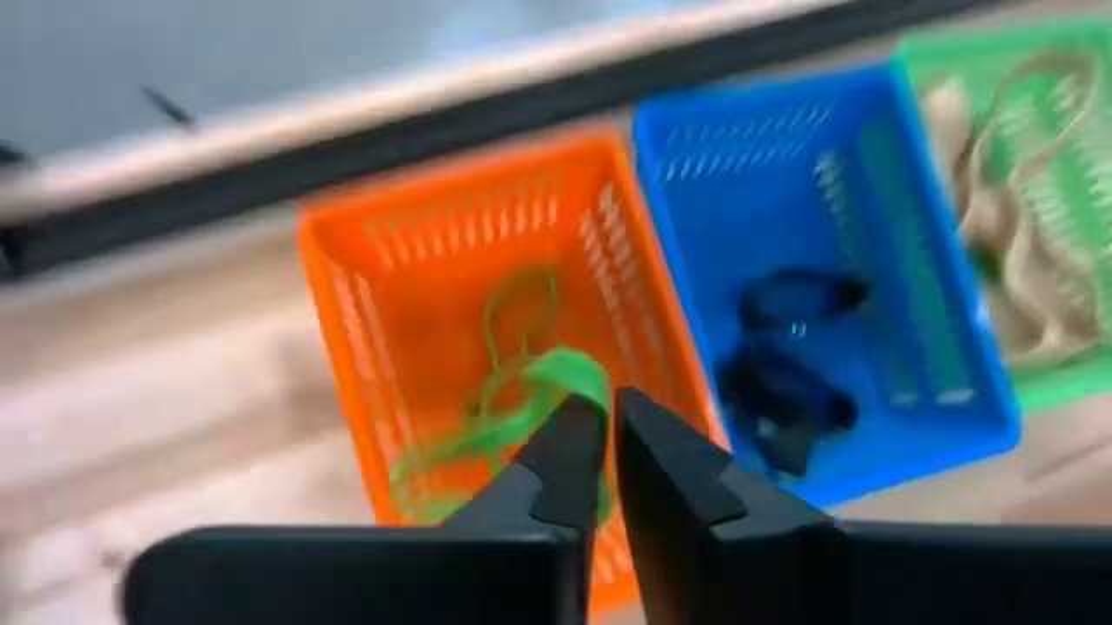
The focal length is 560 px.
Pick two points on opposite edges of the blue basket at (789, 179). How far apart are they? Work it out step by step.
True size ≈ 15.4 cm
Edges: (760, 83), (892, 484)
Size in pixels = √((892 − 760)² + (484 − 83)²) = 422 px
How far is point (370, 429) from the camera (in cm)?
18.2
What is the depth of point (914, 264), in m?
0.226
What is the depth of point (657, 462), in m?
0.074
